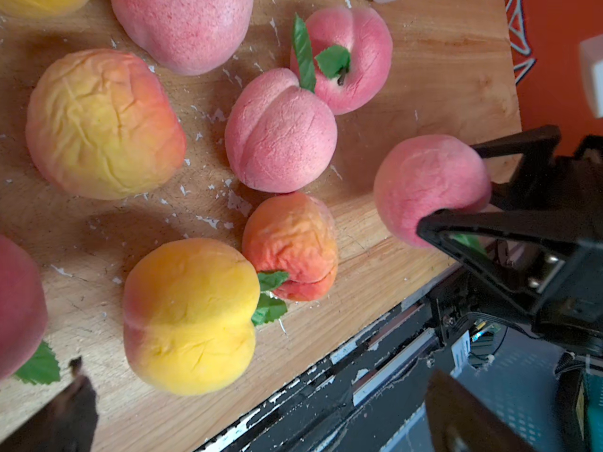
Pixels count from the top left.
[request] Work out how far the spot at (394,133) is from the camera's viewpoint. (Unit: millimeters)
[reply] 361 millimetres
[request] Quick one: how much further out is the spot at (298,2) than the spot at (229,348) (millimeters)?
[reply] 117 millimetres
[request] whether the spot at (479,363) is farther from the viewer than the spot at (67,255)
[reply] yes
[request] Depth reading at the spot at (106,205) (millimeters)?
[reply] 177 millimetres
